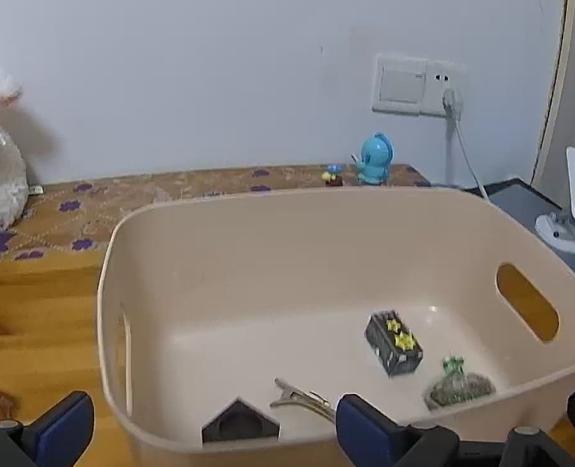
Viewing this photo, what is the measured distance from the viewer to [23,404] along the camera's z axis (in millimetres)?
288

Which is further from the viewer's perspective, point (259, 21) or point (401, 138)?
point (401, 138)

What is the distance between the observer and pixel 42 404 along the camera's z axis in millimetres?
292

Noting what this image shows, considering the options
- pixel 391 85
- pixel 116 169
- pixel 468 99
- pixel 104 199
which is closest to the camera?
pixel 104 199

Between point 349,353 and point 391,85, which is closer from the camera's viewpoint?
point 349,353

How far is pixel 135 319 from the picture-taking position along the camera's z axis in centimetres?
30.4

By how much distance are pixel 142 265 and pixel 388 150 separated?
432 mm

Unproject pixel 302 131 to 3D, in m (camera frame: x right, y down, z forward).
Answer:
(0.025, -0.151, 0.691)

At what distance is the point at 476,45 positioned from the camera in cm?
69.7

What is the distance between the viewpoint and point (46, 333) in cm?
35.7

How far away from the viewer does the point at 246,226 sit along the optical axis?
1.122 ft

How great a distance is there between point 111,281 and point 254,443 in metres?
0.14

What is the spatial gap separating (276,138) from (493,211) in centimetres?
39.2

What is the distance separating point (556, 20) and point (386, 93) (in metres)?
0.40

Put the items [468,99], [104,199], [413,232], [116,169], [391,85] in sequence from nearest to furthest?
[413,232] → [104,199] → [116,169] → [391,85] → [468,99]

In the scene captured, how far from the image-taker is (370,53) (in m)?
0.66

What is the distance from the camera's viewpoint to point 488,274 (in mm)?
367

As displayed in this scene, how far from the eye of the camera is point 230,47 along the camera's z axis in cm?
60.0

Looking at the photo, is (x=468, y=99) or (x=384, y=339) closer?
(x=384, y=339)

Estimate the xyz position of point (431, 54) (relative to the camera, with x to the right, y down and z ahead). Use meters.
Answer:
(0.233, -0.283, 0.686)

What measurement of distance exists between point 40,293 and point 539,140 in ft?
2.91

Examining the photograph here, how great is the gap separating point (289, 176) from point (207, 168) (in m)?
0.12

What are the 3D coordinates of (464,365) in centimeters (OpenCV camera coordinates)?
(14.9, 10.4, 36.1)
